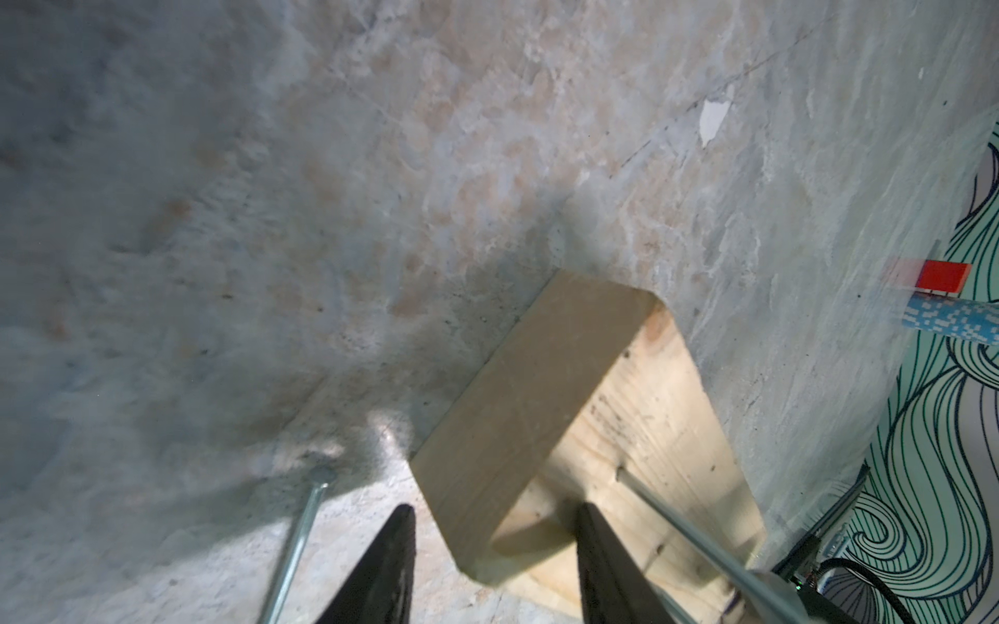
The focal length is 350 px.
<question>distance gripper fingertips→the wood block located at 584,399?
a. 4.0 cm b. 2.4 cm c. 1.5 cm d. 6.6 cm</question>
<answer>a</answer>
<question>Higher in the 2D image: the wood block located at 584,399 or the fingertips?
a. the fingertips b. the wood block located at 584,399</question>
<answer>b</answer>
